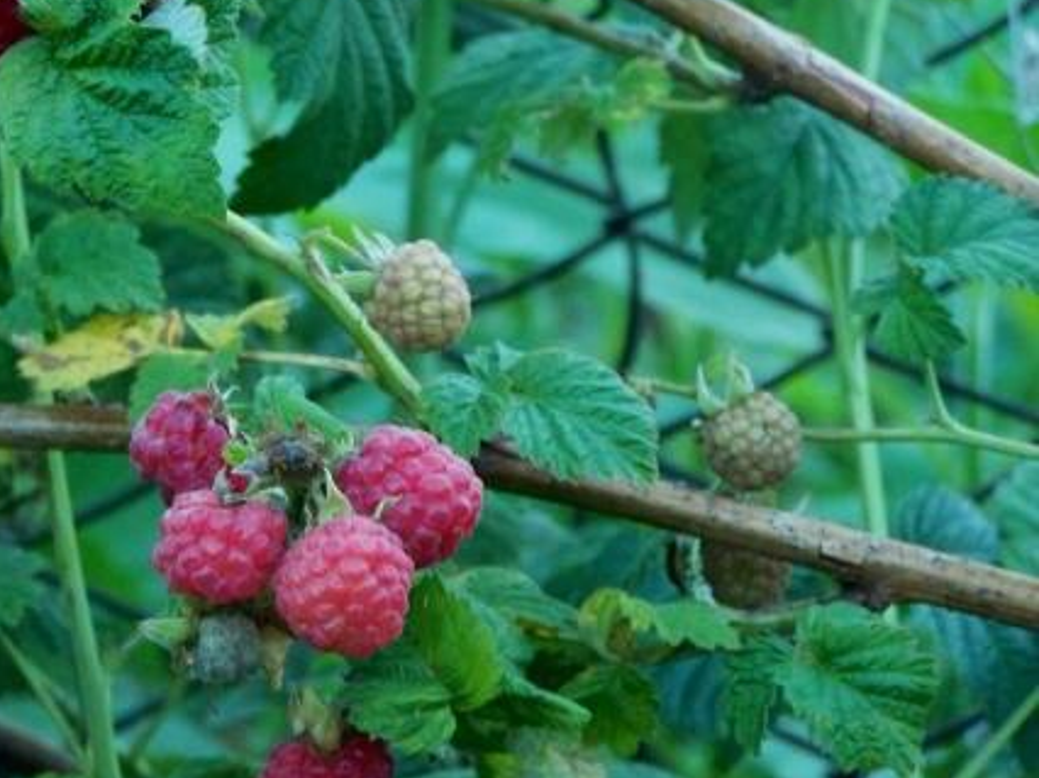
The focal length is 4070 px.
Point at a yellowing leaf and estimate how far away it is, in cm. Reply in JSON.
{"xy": [98, 349], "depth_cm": 55.8}
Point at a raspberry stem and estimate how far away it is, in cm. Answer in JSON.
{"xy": [330, 303], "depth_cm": 52.8}
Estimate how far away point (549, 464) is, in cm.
51.6
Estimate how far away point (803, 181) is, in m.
0.64
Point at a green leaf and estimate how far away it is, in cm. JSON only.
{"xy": [332, 42], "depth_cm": 63.3}
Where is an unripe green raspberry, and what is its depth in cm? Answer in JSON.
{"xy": [420, 298], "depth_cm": 53.3}
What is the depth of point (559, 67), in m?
0.67
